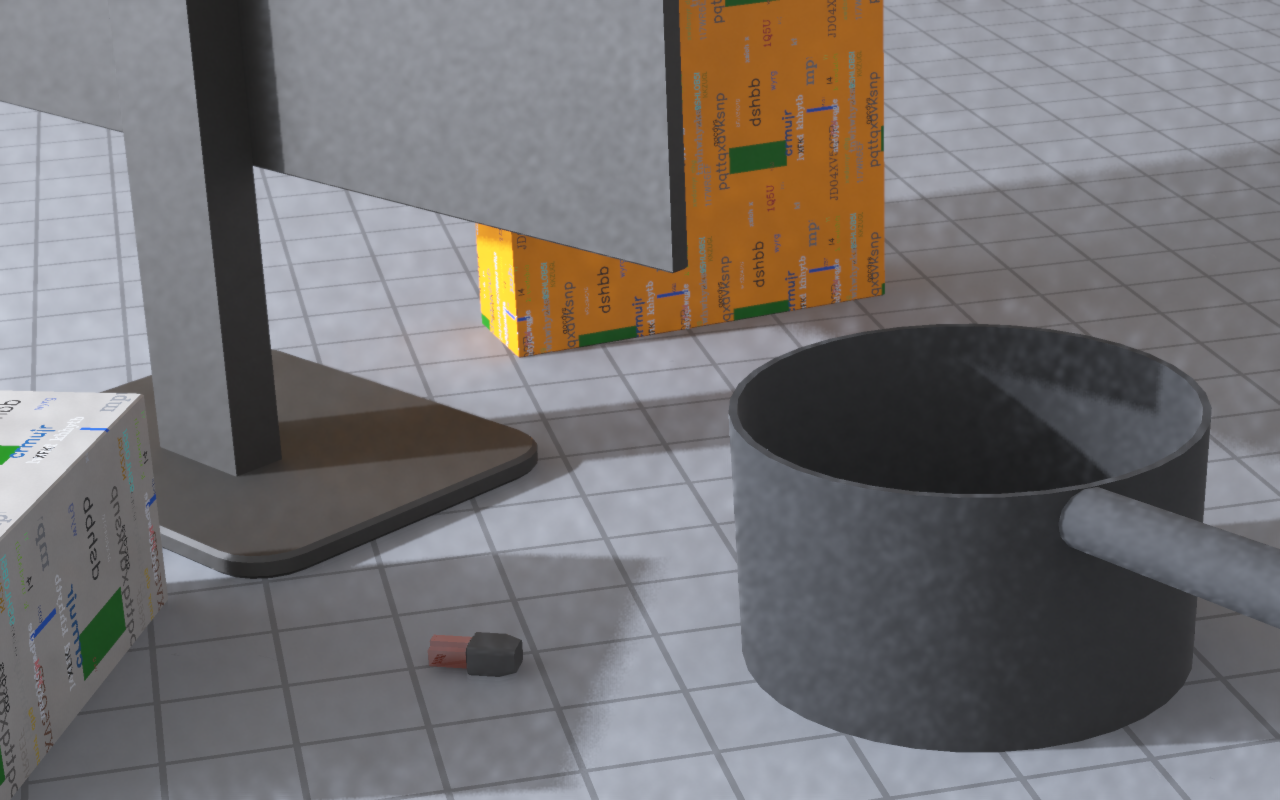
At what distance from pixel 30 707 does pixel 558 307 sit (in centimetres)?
43.6

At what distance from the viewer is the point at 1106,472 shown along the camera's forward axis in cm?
94.9

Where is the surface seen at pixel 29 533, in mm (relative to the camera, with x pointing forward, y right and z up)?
(844, -208, -45)

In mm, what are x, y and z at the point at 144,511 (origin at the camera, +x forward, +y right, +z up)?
(949, -190, -43)

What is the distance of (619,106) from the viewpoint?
876mm

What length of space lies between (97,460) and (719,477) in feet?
0.94

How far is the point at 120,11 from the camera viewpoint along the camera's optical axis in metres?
1.03

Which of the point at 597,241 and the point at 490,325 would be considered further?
the point at 490,325

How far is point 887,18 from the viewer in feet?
6.24

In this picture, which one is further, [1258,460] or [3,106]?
[3,106]

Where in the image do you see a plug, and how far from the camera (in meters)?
(477, 653), 0.901 meters

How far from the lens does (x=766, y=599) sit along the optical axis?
86.8 centimetres

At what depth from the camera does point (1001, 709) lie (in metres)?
0.83

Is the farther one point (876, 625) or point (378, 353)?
point (378, 353)

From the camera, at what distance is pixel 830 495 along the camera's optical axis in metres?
0.82

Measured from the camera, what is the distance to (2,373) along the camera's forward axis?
4.040 feet

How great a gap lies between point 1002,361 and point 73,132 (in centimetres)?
90.2

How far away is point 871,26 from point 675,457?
0.27 meters
